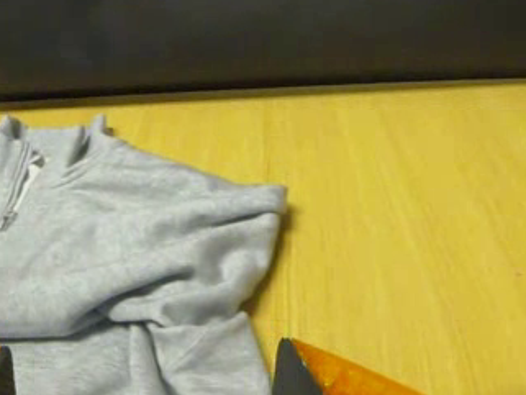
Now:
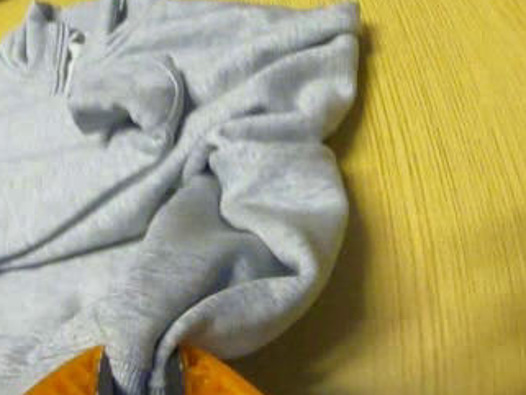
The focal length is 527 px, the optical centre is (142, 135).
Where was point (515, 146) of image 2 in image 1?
[394, 352]
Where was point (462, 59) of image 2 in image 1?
[367, 267]
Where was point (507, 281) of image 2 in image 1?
out of view
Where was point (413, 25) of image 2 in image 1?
[330, 228]
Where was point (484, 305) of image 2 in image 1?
out of view
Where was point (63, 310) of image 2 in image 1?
out of view
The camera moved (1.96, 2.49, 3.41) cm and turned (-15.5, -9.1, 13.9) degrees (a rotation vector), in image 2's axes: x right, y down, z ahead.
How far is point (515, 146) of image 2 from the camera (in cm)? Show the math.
Match in image 1: (394, 352)
Lens distortion: too large to triangulate
Depth by eye ~ 24.3 cm
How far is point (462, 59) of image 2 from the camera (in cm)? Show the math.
Match in image 1: (367, 267)
Lens distortion: too large to triangulate
Depth by eye ~ 30.3 cm
